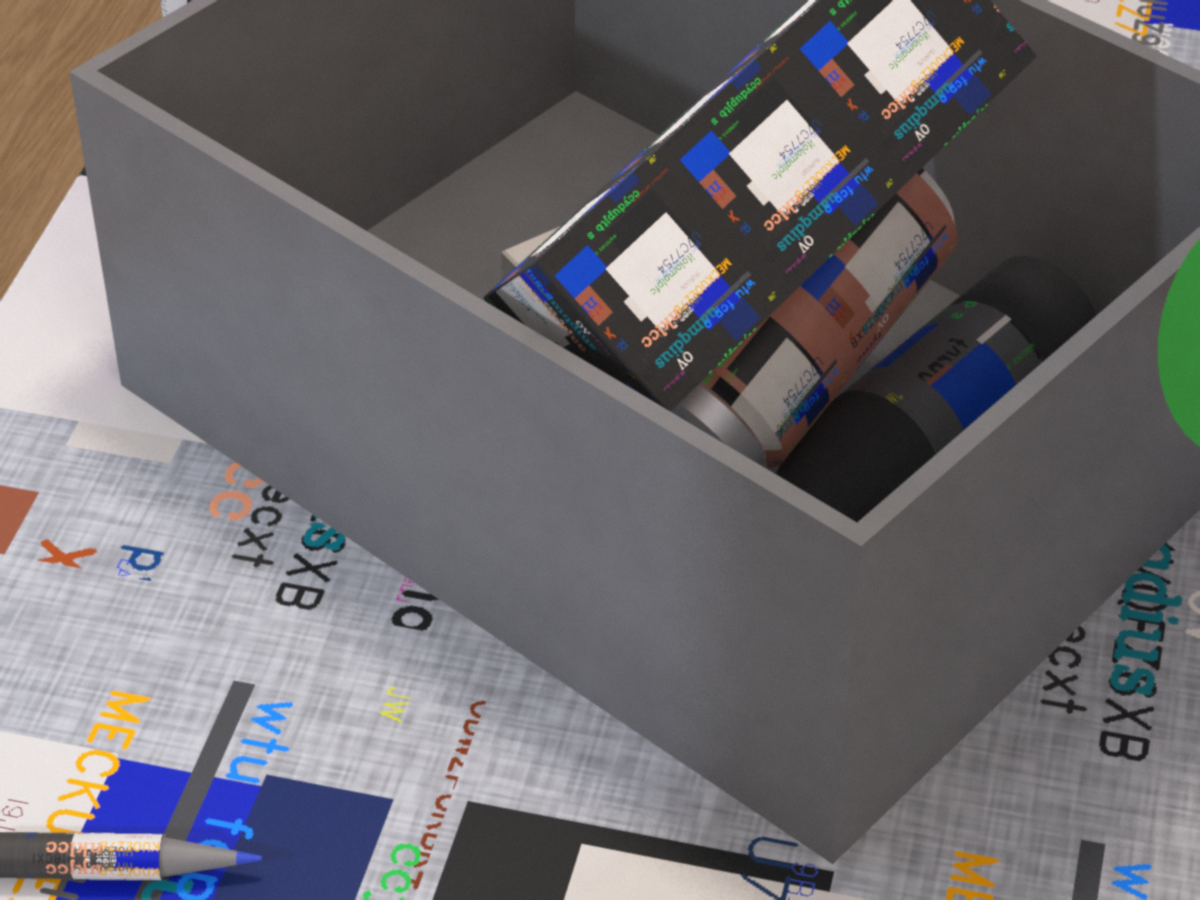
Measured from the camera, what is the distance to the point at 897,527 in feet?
3.057

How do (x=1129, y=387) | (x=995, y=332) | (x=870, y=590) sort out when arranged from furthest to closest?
(x=995, y=332) > (x=1129, y=387) > (x=870, y=590)

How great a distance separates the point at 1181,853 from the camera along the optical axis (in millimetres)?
1037

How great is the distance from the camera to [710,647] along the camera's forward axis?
3.319 feet

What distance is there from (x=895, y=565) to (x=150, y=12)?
2229 millimetres

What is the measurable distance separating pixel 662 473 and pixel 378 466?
17.4 centimetres

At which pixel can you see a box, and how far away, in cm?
(759,185), 101.2 cm

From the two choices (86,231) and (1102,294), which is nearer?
(1102,294)

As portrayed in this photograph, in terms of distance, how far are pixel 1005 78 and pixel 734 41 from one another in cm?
24.9

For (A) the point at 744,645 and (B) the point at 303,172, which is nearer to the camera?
(A) the point at 744,645

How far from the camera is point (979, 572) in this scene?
1.009m

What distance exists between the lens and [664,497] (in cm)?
98.0

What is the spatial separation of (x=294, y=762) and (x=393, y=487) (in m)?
0.118

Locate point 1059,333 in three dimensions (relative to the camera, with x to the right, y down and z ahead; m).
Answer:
(0.194, -0.049, 1.170)

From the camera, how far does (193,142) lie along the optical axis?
1075 mm

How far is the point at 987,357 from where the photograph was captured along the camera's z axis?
3.767 feet

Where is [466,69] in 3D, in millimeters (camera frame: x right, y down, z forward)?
(-63, -179, 1299)

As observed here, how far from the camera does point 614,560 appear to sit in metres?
1.025
